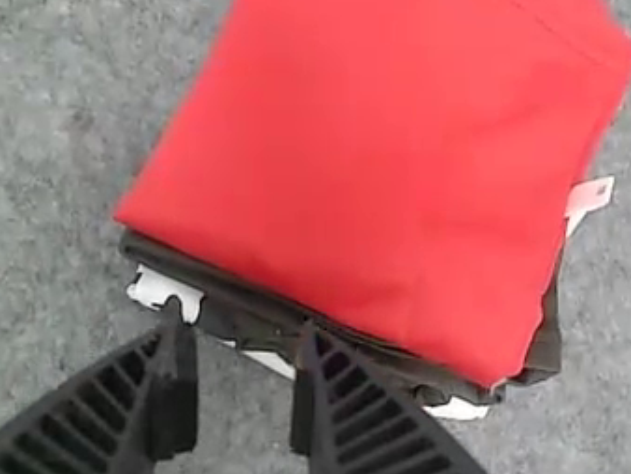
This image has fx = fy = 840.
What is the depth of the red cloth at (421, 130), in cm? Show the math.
True size ≈ 13.4 cm
Endpoints: (221, 30), (564, 201)
Size in pixels = √((564 − 221)² + (201 − 30)²) = 383 px
Distance from the camera = focal length × true size ÷ size in pixels = 840 × 13.4 ÷ 383 = 29.4 cm
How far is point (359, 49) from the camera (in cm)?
29.7
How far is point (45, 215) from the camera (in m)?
0.307
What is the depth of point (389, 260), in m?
0.277
